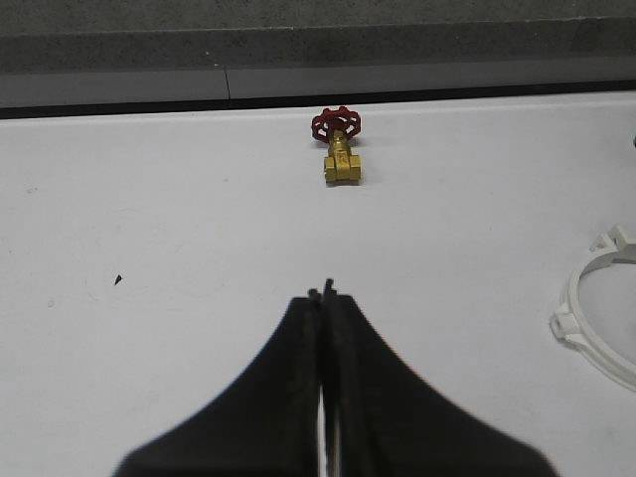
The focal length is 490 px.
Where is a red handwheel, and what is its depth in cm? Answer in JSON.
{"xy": [343, 119], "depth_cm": 48.6}
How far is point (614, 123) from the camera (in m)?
0.537
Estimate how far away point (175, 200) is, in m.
0.462
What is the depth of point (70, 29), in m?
0.477
